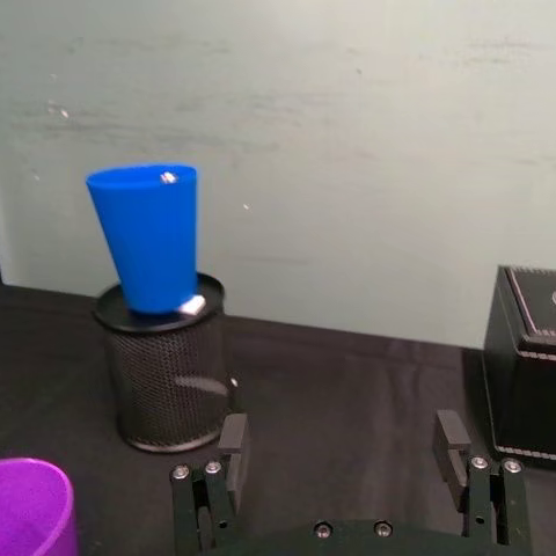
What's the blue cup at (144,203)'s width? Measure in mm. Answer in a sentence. The real width of the blue cup at (144,203) is roughly 49 mm.
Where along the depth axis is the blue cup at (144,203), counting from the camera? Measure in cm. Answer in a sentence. The z-distance from the camera to the blue cup at (144,203) is 24.0 cm.
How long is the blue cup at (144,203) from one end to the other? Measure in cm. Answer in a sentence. The physical length of the blue cup at (144,203) comes to roughly 9.3 cm.
